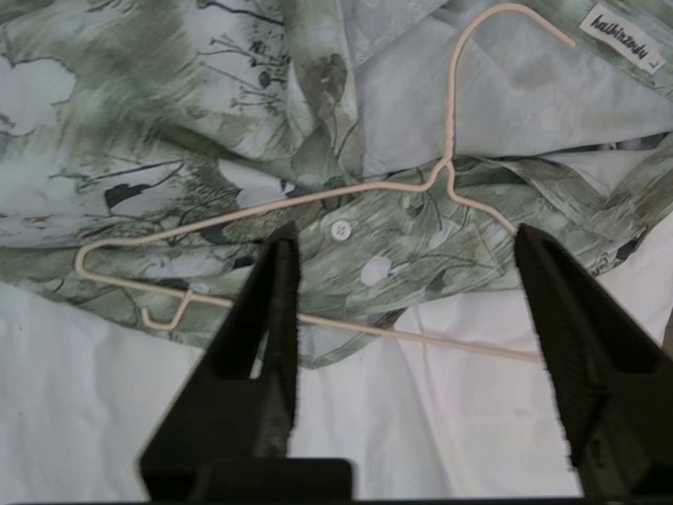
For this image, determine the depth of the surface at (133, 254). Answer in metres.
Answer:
The surface at (133, 254) sits about 0.288 metres away.
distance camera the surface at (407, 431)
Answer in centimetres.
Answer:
It's about 34.0 centimetres away.
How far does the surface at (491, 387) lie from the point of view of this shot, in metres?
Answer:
Somewhere near 0.328 metres.
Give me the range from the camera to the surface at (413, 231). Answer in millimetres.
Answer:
About 278 millimetres.
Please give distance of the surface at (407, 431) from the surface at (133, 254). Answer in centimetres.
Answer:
Somewhere around 22.4 centimetres.
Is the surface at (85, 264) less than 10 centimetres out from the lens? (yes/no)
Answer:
No.
